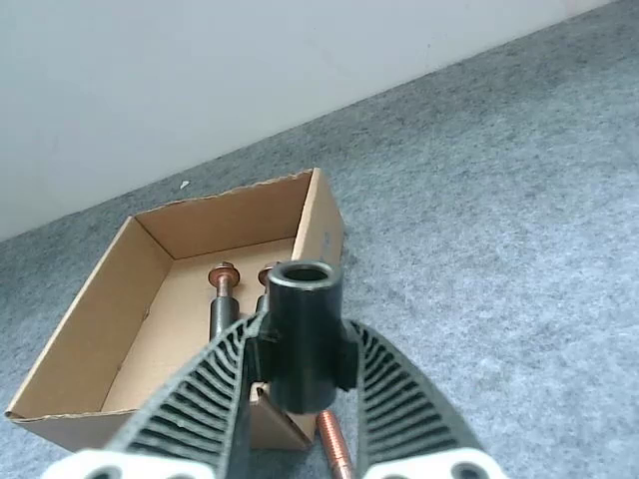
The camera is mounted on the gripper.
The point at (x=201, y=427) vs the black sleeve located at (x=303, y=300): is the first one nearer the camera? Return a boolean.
True

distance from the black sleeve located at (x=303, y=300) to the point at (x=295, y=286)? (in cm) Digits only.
0.4

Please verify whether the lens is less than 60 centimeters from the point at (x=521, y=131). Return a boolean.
True

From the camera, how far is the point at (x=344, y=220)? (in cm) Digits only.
32.4

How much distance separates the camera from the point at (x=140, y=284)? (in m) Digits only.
0.325

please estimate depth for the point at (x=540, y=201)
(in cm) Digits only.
26.8

